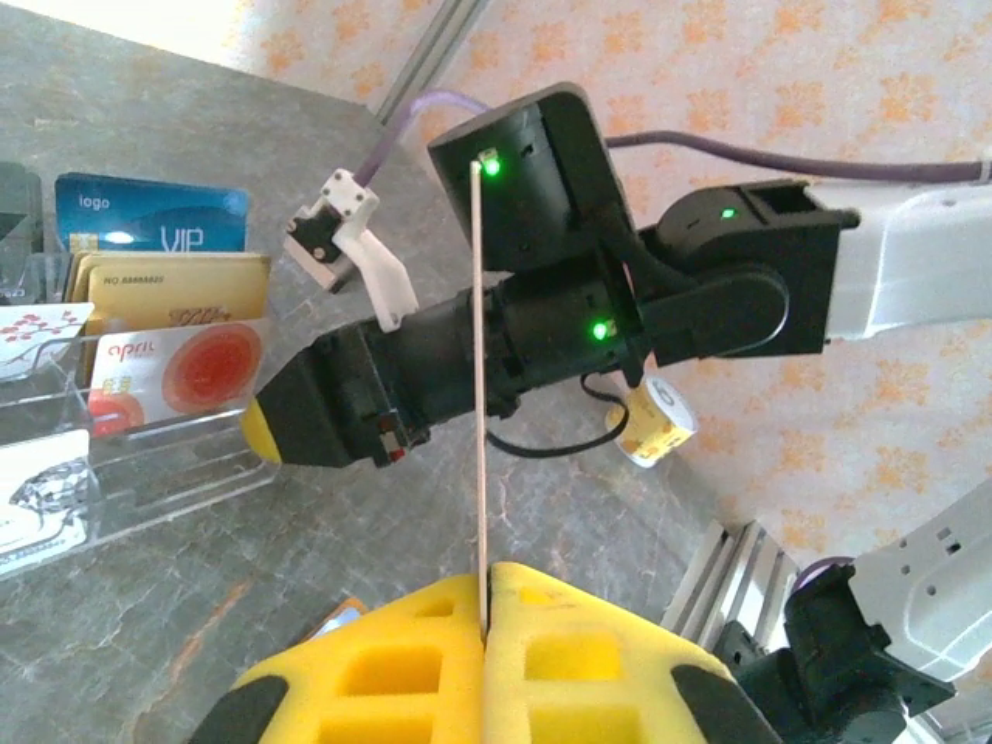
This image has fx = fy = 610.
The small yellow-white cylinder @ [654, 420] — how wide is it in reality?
8.6 cm

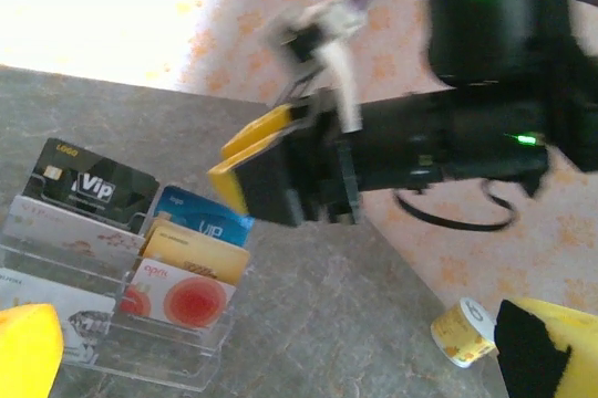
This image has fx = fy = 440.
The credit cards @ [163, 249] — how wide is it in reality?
3.3 cm

